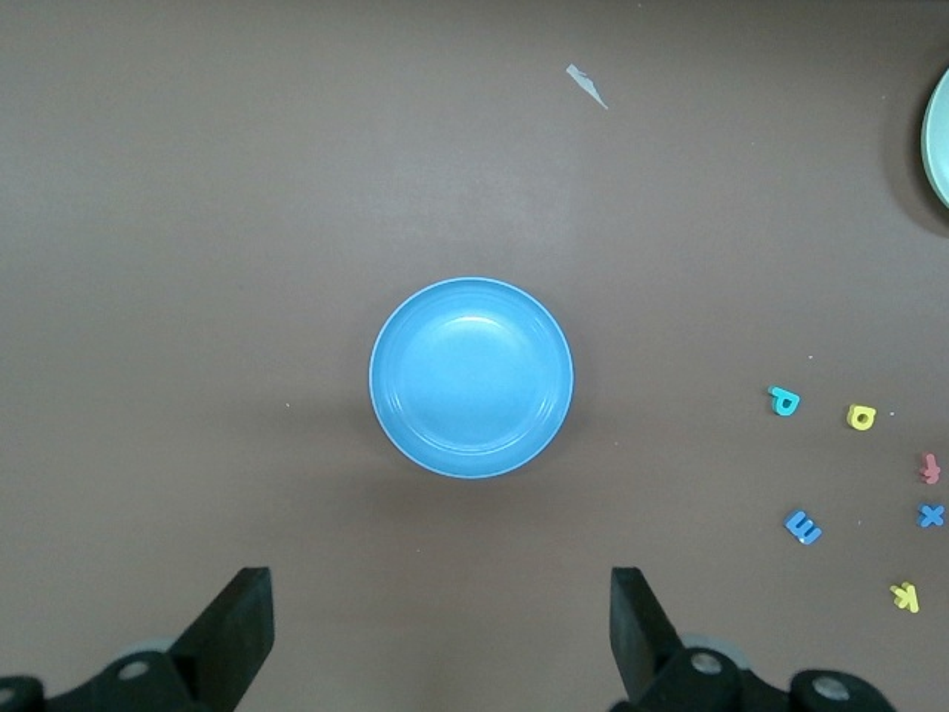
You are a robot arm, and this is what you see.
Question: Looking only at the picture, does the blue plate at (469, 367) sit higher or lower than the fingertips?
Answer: Higher

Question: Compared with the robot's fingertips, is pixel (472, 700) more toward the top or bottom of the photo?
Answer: Bottom

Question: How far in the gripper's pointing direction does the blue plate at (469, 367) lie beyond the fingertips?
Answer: Approx. 416 mm

